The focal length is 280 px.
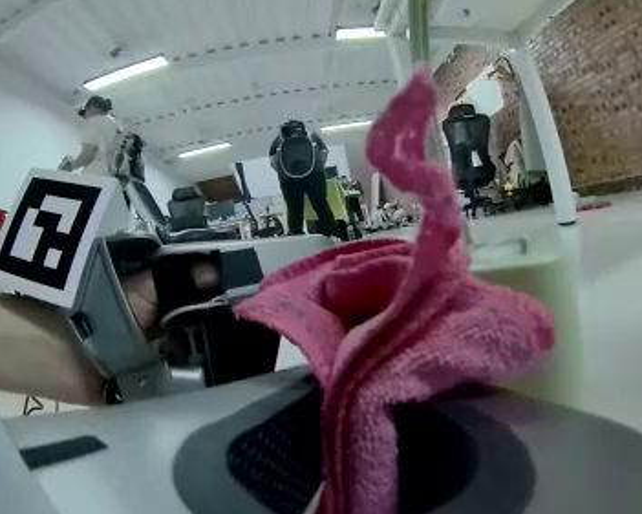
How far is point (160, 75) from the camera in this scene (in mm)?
3358

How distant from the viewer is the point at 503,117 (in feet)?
8.182

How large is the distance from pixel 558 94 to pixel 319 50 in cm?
312.2

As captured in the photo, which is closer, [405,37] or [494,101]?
[405,37]

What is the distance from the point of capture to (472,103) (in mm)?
2452

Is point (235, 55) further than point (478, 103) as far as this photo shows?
Yes

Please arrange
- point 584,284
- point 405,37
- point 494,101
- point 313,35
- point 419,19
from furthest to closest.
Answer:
point 313,35 → point 494,101 → point 405,37 → point 584,284 → point 419,19

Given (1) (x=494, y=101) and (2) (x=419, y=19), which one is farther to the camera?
(1) (x=494, y=101)

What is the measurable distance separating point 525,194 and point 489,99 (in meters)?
1.066

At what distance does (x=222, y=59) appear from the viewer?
320.7cm

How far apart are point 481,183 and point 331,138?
449.8 centimetres

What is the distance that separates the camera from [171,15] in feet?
7.587

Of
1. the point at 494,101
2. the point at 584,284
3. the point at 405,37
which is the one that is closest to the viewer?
the point at 584,284

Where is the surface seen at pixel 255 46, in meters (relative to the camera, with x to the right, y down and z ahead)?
(-0.999, -2.879, 3.191)

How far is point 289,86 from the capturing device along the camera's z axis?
14.710ft

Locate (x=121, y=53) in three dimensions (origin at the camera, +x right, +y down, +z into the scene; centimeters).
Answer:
(-271.5, -253.7, 269.2)

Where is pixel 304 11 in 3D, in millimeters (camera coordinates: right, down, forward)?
(-294, -3005, 2667)

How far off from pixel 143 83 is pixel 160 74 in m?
0.393

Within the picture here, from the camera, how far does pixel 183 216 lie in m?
3.577

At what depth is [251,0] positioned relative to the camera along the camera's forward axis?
2.363 metres

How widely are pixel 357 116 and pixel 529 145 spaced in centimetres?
458.9

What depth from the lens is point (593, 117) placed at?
1.474m

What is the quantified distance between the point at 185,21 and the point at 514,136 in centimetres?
410.0
